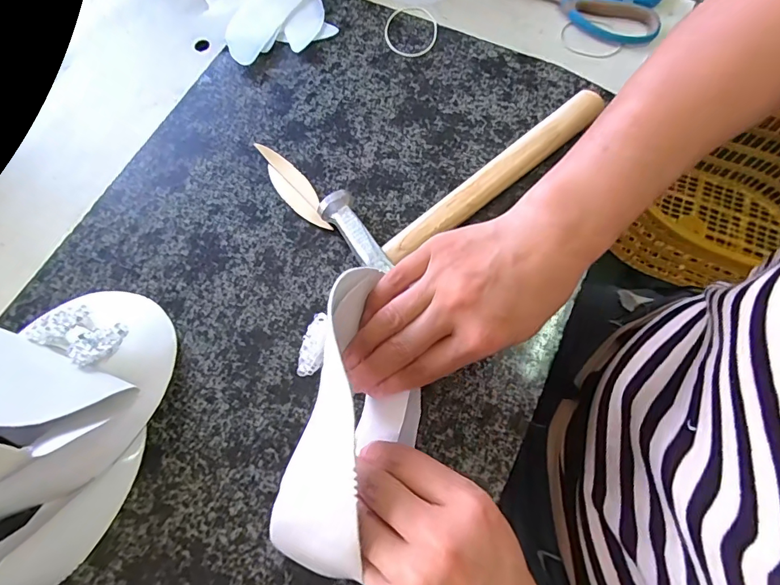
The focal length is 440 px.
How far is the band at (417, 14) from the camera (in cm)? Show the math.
Opposite edges: (383, 33), (438, 33)
Real size: about 5.4 cm
Size in pixels = 438 - 383 = 55 px
Depth = focal length * real size / size in pixels = 440 * 5.4 / 55 = 43.2 cm
